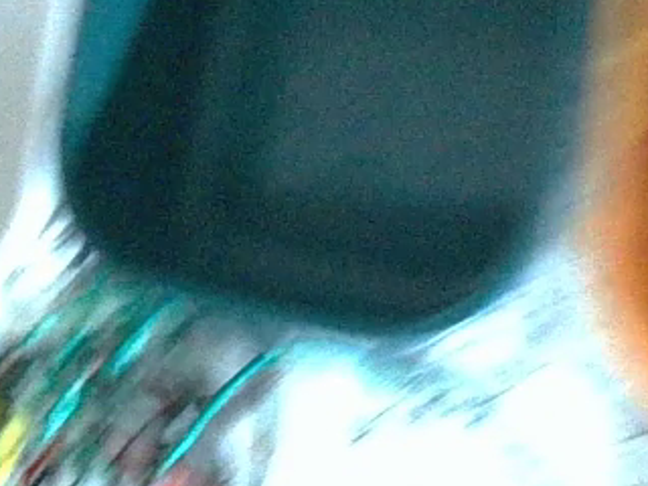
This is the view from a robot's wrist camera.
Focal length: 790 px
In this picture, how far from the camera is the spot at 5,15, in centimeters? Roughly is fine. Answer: 37
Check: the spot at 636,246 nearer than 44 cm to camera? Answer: yes
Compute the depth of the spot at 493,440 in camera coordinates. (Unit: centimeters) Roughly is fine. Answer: 25
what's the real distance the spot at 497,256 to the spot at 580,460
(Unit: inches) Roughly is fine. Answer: 3
